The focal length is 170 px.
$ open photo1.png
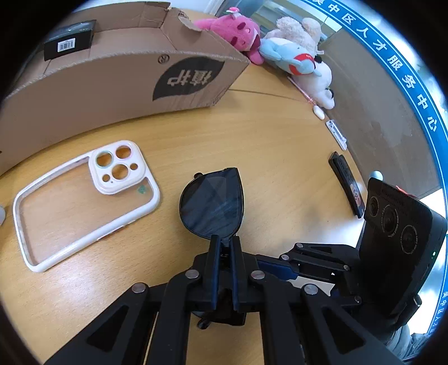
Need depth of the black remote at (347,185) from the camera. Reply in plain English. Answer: About 0.330 m.
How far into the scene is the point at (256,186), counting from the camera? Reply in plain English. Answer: Looks like 0.206 m.
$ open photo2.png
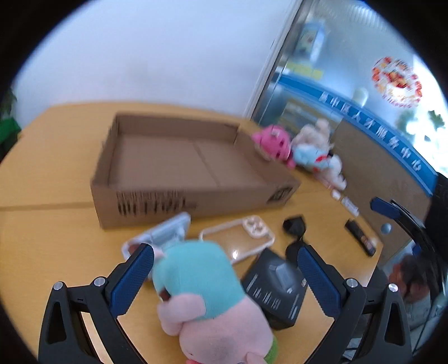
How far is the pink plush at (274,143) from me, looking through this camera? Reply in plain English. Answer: Maybe 0.622 m.
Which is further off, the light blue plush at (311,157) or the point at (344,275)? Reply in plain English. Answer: Probably the light blue plush at (311,157).
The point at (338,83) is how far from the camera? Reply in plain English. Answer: 0.633 m from the camera.
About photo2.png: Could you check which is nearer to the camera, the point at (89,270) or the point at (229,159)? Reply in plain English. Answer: The point at (89,270).
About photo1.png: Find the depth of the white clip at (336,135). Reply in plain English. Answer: Around 0.443 m.
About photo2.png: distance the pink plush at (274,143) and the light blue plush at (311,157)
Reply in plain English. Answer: Best guess: 0.163 m.
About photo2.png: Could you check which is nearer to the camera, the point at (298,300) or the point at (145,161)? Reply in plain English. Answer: Should be the point at (298,300).
